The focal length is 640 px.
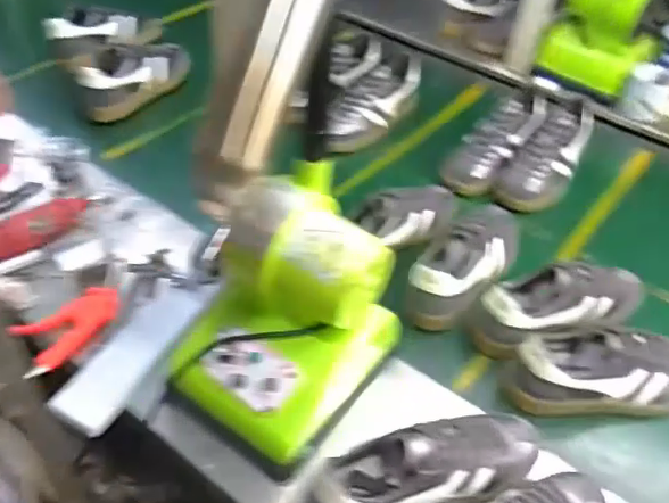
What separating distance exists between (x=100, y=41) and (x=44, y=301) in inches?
23.89

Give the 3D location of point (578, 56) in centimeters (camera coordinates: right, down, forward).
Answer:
(48.2, -38.6, 130.1)

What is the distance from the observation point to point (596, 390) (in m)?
0.771

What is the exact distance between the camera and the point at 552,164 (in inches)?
42.33

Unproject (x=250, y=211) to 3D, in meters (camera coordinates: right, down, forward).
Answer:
(-0.087, -0.041, 0.657)

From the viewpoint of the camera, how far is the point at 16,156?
1.039m

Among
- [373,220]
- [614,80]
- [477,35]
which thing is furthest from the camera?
[477,35]

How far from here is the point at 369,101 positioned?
1188 mm

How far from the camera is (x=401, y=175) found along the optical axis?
1147 millimetres

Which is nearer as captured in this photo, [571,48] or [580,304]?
[580,304]

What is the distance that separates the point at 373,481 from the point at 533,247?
50.2 centimetres

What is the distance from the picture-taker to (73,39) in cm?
113.4

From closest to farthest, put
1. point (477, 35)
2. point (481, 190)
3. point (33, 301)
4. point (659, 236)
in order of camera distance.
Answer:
point (33, 301), point (481, 190), point (477, 35), point (659, 236)

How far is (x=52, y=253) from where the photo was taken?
86.9 centimetres

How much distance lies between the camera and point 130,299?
0.789 meters

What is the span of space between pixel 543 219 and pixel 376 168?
0.298m

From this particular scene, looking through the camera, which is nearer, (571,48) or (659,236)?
(571,48)

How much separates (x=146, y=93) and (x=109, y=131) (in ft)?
0.322

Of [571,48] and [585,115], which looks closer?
[585,115]

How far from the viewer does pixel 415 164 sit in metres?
1.164

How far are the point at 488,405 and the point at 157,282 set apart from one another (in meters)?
0.451

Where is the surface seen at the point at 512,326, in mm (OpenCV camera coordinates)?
(226, 95, 822)

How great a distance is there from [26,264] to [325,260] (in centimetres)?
46.1
